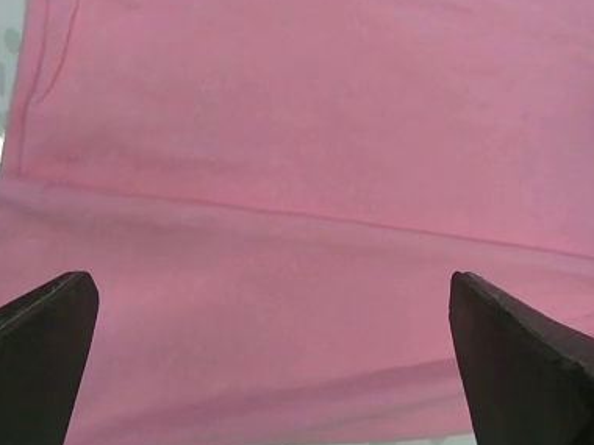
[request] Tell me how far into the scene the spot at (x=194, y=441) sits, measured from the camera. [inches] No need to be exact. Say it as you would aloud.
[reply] Twelve inches
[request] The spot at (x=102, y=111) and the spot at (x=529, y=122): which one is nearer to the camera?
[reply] The spot at (x=102, y=111)
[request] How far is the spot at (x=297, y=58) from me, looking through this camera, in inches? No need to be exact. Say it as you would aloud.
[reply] Twelve inches
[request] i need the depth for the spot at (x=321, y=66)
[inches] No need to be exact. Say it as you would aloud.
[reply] Twelve inches
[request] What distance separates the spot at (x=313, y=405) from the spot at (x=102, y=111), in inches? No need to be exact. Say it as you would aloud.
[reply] Seven inches
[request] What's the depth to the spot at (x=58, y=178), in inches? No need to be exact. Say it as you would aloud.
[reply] Eleven inches
